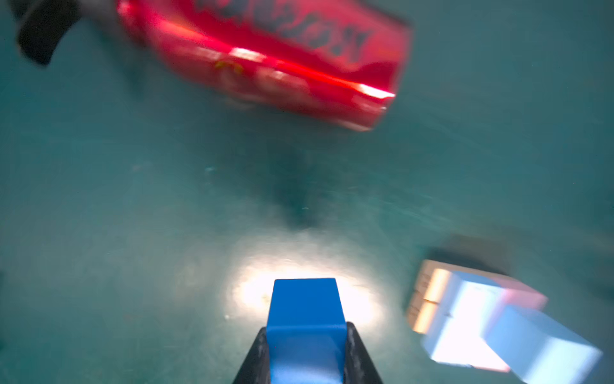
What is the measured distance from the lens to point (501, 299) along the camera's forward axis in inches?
5.63

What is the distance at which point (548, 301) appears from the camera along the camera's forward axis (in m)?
0.181

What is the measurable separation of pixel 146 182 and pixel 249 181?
2.60 inches

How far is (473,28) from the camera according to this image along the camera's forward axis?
129mm

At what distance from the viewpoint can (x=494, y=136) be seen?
14.5 centimetres

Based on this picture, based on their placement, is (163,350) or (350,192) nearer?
(350,192)

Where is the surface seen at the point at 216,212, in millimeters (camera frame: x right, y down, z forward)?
(-59, 2, 146)

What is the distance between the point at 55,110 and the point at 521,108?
289 millimetres

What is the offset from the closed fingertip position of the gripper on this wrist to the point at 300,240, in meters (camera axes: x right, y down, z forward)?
(-0.001, -0.030, 0.061)

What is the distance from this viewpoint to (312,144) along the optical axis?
139 mm

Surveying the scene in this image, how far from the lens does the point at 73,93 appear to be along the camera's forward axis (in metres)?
0.125

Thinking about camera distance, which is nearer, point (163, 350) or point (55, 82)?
point (55, 82)

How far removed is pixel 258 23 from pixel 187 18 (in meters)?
0.027

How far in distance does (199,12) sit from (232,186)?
0.273 feet

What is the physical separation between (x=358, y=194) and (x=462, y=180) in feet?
0.243

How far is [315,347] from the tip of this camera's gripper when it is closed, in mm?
14

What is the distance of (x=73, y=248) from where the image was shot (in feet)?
0.481

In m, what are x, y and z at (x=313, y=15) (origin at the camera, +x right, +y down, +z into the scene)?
(0.004, -0.071, 0.084)

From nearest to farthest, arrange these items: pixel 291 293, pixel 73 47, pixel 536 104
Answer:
1. pixel 291 293
2. pixel 73 47
3. pixel 536 104

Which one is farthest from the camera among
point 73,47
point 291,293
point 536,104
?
point 536,104

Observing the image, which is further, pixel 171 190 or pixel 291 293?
pixel 171 190

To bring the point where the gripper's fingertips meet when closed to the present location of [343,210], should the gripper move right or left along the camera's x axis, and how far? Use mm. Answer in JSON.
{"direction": "right", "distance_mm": 29}

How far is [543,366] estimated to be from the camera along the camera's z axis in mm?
119

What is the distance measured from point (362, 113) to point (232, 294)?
0.143m

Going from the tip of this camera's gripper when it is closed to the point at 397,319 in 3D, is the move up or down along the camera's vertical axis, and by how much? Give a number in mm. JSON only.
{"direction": "down", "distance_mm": 33}

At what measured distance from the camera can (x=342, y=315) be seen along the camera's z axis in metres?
0.085

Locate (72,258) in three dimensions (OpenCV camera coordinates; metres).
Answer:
(-0.159, 0.031, 0.148)
